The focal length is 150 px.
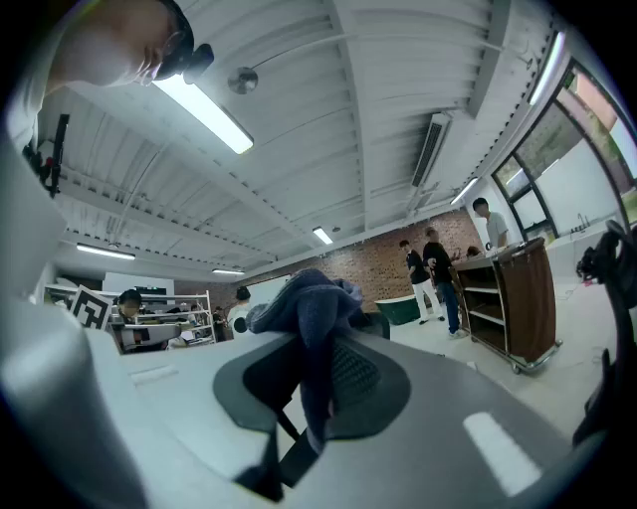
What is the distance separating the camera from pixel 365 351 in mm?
65

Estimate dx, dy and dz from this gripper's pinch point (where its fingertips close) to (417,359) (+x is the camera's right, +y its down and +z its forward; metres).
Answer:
(0.053, -0.002, -0.054)

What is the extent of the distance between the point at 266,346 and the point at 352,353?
0.045 meters

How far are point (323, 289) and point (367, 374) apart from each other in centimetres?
5.1

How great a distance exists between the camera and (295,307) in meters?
0.090

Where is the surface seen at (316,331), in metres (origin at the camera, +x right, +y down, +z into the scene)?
(-0.001, 0.050, 0.084)

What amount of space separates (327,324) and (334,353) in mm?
21

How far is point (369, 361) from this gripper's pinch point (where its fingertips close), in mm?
58

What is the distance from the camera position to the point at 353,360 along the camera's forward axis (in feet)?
0.220

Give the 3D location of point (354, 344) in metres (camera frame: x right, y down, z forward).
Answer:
(0.020, 0.051, 0.072)

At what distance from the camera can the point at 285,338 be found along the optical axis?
82 mm

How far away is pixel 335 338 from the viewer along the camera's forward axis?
84mm

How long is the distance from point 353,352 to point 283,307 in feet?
0.162

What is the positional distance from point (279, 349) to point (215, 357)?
0.032 meters

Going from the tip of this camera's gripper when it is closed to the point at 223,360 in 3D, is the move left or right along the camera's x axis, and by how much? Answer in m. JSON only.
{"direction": "left", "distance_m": 0.035}

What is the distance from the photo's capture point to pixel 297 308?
3.54 inches

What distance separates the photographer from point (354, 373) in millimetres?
64

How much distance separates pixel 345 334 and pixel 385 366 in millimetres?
34

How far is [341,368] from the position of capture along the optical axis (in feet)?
0.247

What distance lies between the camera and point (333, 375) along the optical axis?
8.2cm

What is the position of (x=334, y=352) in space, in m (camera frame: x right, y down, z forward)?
(0.011, 0.065, 0.084)
